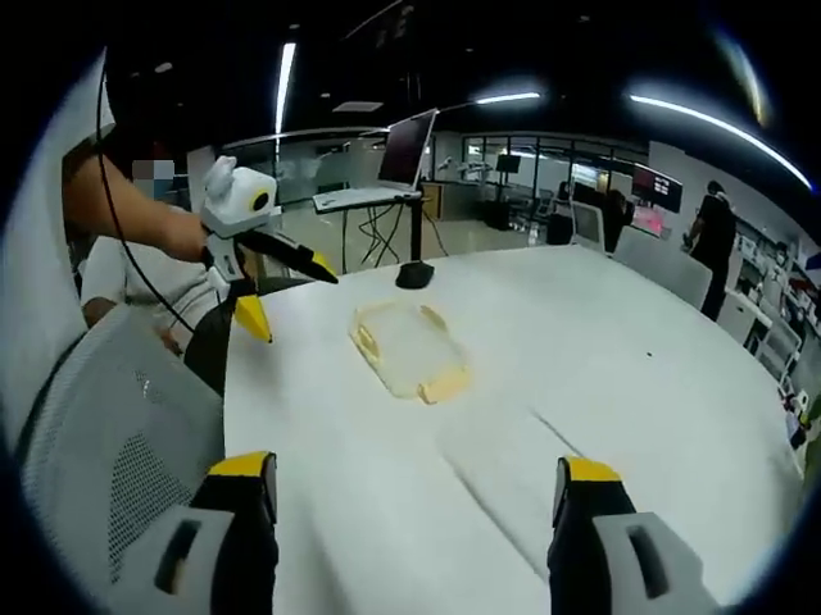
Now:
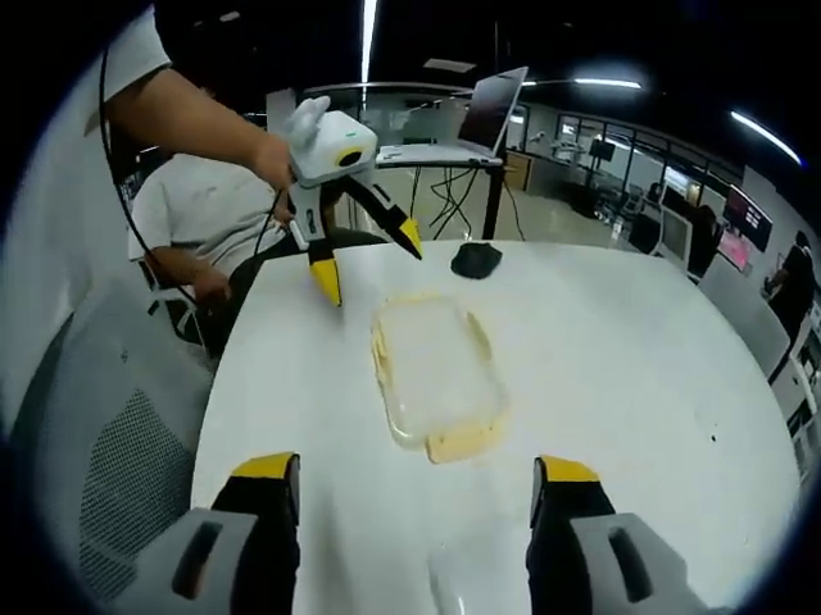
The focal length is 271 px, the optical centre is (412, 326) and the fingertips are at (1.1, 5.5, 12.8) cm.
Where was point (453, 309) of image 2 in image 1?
[409, 308]
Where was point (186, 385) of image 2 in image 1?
[199, 406]
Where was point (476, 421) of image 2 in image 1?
[453, 370]
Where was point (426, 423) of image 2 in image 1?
[414, 381]
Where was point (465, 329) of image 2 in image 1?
[422, 317]
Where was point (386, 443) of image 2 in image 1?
[389, 399]
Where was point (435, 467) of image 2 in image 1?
[430, 406]
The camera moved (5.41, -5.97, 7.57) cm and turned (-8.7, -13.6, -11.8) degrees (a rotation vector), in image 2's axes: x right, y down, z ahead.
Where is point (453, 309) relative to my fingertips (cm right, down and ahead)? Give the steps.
Match in image 1: (409, 308)
Lens distortion: small
With the camera's turn undone = (409, 308) rotated by (8.7, 13.6, 11.8) degrees = (483, 272)
Shift in y = 272 − 309 = -37 px
Pixels from centre = 272 − 326 = -54 px
Depth = (focal length × move down − pixels from centre × move ahead) ÷ shift = (271 × (-5.97) − (-54) × 7.57) ÷ (-37) = (-1617.87 − (-408.78)) ÷ (-37) = -1209.09 ÷ (-37) = 32.7 cm
Right of the camera = (x − centre x) × depth ÷ focal length = (453 − 412) × 32.7 ÷ 271 = 4.9 cm
Down from the camera = (y − centre y) × depth ÷ focal length = (309 − 326) × 32.7 ÷ 271 = -2.1 cm
From the fingertips = (right, down, depth) − fingertips = (4.9, -2.1, 32.7) − (1.1, 5.5, 12.8) = (3.8, -7.6, 19.9) cm
Between the fingers? no
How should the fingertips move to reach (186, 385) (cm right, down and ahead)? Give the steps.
Match in image 1: (199, 406)
Lens distortion: too large to triangulate
Depth ≈ 21.2 cm
Right of the camera ≈ -24.5 cm
Down from the camera ≈ 6.4 cm
From the fingertips = (right, down, depth) − fingertips = (-24.5, 6.4, 21.2) − (1.1, 5.5, 12.8) = (-25.6, 0.9, 8.4) cm
Between the fingers? no
